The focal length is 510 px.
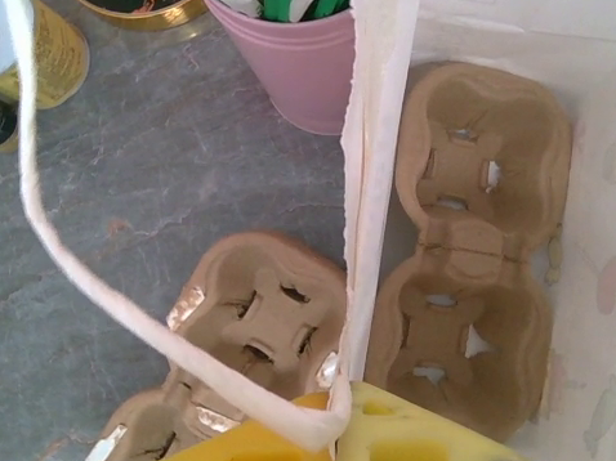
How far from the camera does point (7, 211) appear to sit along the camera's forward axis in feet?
1.32

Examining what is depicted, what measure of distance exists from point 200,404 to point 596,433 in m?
0.20

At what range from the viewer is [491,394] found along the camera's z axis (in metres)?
0.24

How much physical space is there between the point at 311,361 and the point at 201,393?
0.220 ft

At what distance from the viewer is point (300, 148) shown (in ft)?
1.21

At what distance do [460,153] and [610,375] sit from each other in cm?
12.7

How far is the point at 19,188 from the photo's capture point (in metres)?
0.40

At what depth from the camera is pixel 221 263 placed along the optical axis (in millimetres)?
304

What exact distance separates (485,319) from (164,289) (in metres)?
0.23

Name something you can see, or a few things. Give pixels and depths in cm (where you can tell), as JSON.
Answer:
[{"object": "brown pulp cup carrier", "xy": [474, 249], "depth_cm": 23.6}, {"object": "white handle cord", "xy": [123, 310]}, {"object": "yellow can", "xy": [4, 36], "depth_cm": 35.0}]

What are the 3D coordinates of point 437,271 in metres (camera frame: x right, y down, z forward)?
(0.060, 0.019, 0.232)

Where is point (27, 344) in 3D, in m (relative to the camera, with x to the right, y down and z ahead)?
(-0.207, 0.085, 0.388)

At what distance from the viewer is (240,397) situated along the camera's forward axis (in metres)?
0.07

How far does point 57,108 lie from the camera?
405mm

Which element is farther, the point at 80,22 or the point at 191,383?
the point at 80,22

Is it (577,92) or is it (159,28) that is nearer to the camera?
(577,92)

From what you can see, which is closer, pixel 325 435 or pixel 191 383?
pixel 325 435

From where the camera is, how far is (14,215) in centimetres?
40.1
